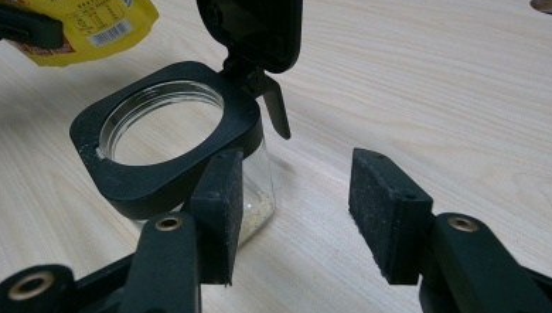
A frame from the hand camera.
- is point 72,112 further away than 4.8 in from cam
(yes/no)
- yes
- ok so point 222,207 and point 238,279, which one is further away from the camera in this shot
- point 238,279
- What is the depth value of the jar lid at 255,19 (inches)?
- 5.1 in
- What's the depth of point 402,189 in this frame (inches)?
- 3.0 in
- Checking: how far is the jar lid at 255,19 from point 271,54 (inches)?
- 0.6 in
